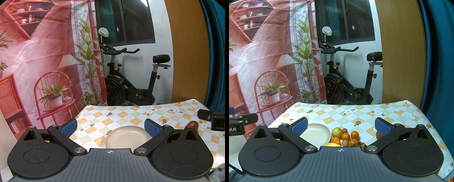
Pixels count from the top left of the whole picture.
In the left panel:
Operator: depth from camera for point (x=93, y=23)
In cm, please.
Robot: 107.1 cm
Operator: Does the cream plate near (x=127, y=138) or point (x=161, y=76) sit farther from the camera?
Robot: Point (x=161, y=76)
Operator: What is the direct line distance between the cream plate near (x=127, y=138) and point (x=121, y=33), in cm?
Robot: 165.7 cm
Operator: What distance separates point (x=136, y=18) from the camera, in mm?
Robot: 1291 mm
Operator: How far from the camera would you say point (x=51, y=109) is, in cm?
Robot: 88.1 cm
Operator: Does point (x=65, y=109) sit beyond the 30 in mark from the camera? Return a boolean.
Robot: True
